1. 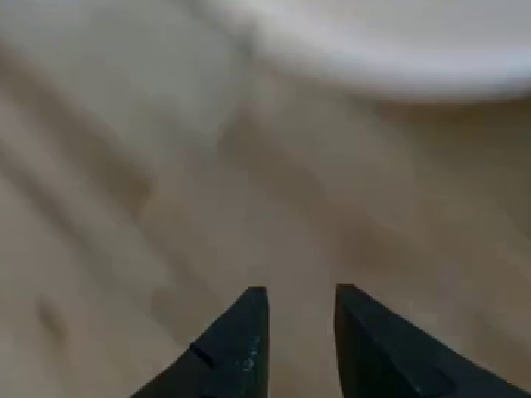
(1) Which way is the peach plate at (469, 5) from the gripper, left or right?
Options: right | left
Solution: right
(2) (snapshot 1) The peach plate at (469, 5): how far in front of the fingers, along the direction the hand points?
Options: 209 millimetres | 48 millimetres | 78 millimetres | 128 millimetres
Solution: 209 millimetres
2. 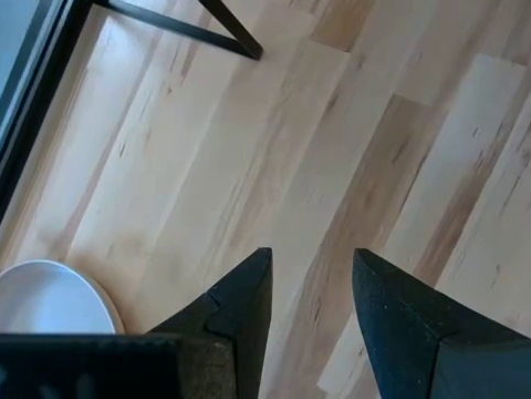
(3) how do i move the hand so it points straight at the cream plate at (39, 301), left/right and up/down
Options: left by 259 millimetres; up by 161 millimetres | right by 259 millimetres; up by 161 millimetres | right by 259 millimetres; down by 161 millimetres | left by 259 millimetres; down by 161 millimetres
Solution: left by 259 millimetres; down by 161 millimetres
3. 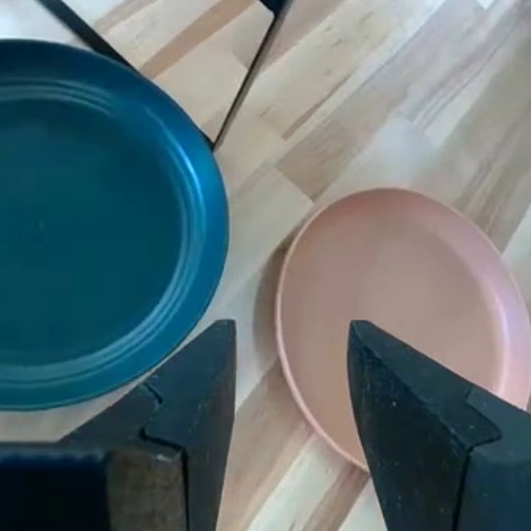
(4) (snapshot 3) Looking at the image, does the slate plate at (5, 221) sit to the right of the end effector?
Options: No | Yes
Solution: No
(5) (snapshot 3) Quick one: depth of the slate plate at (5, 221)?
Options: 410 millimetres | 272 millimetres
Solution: 272 millimetres
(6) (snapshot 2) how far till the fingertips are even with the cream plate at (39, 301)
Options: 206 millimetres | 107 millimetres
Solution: 206 millimetres
